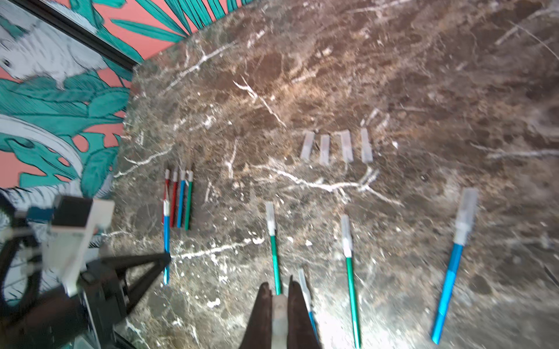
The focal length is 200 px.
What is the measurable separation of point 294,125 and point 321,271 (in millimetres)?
208

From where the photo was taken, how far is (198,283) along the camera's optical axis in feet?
1.194

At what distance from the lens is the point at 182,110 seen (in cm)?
48.1

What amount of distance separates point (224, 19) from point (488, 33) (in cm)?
47.5

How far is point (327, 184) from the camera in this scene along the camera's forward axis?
0.277 meters

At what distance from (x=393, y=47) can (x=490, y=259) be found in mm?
255

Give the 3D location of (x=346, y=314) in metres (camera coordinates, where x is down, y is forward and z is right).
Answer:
(0.155, 0.240, 0.085)

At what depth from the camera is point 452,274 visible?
194 mm

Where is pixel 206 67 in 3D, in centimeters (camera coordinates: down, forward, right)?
(-24.5, 46.0, -16.4)

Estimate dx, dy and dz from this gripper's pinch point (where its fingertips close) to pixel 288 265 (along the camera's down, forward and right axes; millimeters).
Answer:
(66, 190, 16)

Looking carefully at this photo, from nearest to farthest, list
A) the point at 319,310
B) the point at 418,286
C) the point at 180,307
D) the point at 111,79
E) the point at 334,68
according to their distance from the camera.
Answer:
the point at 418,286 → the point at 319,310 → the point at 334,68 → the point at 180,307 → the point at 111,79

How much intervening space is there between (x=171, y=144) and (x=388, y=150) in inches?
18.32

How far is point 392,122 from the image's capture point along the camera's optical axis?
0.819 ft

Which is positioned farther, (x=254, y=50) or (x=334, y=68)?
(x=254, y=50)

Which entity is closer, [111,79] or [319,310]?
[319,310]

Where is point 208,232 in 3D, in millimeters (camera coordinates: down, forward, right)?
(95, 373, -130)

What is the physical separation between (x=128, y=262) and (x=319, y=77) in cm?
36.1

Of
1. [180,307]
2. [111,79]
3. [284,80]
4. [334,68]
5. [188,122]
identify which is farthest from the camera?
[111,79]

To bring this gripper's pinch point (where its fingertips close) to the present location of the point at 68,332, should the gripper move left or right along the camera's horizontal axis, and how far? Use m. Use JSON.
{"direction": "left", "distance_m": 0.203}

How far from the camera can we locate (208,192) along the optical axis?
0.390 m

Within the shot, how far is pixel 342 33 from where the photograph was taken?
0.304 metres

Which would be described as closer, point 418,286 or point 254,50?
point 418,286

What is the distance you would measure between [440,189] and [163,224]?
0.499 meters

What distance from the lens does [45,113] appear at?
0.519 meters

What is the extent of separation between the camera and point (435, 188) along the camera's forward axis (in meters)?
0.218

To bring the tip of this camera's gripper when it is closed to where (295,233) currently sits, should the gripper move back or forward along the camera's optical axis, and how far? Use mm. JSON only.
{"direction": "forward", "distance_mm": 194}

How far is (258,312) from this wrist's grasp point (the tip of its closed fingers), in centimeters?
2.4
